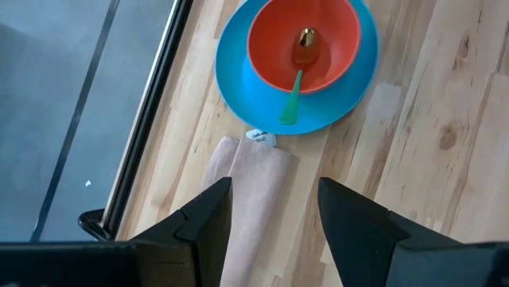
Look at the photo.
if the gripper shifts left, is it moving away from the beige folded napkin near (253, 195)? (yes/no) No.
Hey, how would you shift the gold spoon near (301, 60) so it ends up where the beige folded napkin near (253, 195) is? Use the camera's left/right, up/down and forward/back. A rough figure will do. 75mm left, 213mm down, 7mm forward.
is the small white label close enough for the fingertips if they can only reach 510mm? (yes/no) Yes.
